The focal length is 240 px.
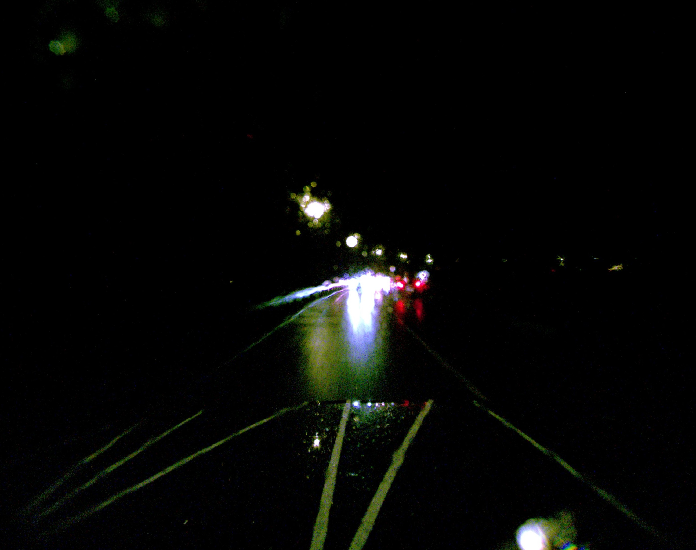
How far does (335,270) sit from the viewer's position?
190 ft

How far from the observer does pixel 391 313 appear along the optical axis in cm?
1039

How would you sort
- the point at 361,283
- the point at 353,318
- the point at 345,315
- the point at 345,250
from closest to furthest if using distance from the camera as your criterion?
1. the point at 353,318
2. the point at 345,315
3. the point at 361,283
4. the point at 345,250

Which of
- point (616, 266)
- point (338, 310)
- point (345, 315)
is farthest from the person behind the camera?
point (616, 266)

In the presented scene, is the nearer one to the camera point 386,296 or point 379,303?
point 379,303

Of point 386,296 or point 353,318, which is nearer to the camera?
point 353,318

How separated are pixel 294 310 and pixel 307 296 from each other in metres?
4.22

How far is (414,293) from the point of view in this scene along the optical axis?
15.9 meters

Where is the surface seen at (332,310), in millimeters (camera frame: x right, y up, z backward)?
(-792, -1570, -11572)

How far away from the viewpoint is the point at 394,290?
53.2 feet

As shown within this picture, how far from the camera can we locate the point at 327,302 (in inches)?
612

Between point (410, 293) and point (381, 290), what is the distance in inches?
325

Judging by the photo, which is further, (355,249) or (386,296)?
(355,249)

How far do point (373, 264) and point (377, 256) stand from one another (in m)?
2.66

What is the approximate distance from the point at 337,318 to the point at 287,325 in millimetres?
1964

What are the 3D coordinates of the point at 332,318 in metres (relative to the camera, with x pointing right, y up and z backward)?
(-0.66, -1.60, -9.49)

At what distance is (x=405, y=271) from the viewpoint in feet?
52.4

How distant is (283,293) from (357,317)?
1888cm

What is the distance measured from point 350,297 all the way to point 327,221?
21.1ft

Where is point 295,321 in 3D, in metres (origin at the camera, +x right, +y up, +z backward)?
(-2.03, -1.64, -9.21)

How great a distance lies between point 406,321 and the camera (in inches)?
339

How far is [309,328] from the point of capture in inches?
309

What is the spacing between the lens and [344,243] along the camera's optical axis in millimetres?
43534
